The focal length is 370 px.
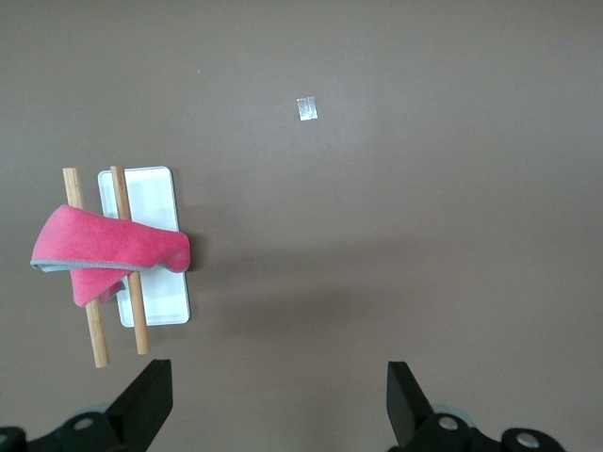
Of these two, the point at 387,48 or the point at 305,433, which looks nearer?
the point at 387,48

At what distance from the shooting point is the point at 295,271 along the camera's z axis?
0.56 meters

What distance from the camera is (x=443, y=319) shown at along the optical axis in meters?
0.58

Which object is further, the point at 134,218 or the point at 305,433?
the point at 305,433

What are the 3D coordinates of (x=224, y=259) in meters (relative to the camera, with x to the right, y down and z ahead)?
(-0.122, 0.045, 0.560)

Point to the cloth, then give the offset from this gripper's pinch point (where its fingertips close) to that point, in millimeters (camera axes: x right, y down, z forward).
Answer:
(104, 252), offset (-219, -36, 251)

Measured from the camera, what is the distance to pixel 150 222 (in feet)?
1.79

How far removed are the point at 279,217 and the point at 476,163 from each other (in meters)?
0.30

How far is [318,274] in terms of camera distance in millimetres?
564

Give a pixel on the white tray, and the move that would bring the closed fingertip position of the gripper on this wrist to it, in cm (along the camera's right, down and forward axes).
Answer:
(155, 202), offset (-21.1, -10.3, 37.7)

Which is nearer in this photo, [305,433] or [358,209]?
[358,209]

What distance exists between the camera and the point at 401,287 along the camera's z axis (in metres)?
0.57

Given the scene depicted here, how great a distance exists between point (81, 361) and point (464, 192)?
0.66m

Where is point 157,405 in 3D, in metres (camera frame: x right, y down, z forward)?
(-0.055, 0.066, 0.137)

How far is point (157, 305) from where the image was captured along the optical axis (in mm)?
566

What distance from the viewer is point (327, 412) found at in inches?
23.57

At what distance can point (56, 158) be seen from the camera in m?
0.54

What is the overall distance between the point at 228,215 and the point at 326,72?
25.2 centimetres

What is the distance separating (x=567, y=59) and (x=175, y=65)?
0.56 metres
